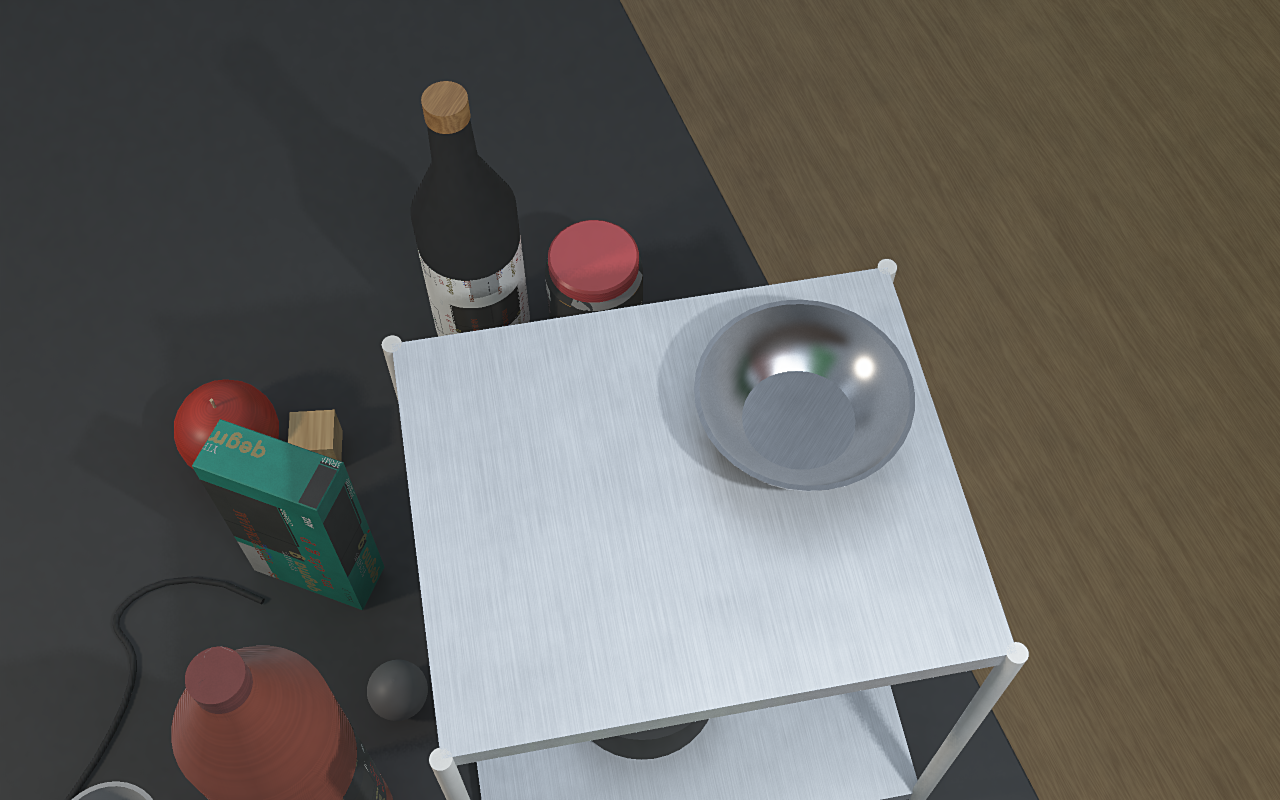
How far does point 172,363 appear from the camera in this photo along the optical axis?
115.6cm

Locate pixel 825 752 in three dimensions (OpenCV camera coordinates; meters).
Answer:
(0.130, 0.247, 0.980)

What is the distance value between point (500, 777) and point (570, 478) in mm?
302

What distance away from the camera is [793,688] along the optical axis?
0.713 meters

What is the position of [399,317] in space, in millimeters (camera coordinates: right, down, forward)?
(-202, -69, 1179)

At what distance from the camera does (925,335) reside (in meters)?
1.911

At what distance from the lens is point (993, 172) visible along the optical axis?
6.733 feet

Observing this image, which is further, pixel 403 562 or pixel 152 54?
pixel 152 54

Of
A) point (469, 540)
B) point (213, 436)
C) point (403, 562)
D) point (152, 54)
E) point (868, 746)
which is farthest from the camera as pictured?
point (152, 54)

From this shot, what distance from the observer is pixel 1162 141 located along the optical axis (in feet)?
6.832

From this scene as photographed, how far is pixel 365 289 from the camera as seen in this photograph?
3.913 ft

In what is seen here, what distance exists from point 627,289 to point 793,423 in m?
0.326

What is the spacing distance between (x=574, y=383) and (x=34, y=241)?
2.145 ft

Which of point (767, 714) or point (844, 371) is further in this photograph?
point (767, 714)

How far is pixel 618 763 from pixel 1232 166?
4.991ft

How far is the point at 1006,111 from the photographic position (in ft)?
6.924

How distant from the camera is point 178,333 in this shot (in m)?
1.170
